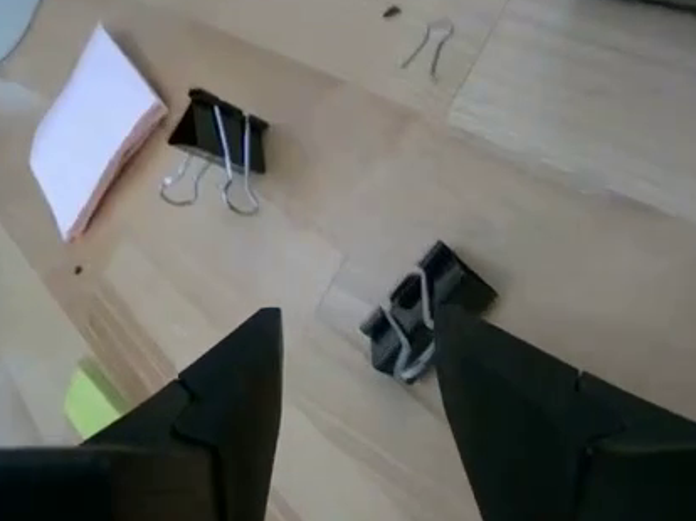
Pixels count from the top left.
**Question:** For a straight-on approach to the black binder clip at 219,131, what lateral and vertical repositioning does the gripper need first?
**Answer:** Left: 3.6cm, then up: 2.6cm.

**Question:** What's the along-axis gap between the gripper tips and the black binder clip at 219,131?
**Answer:** 7.1cm.

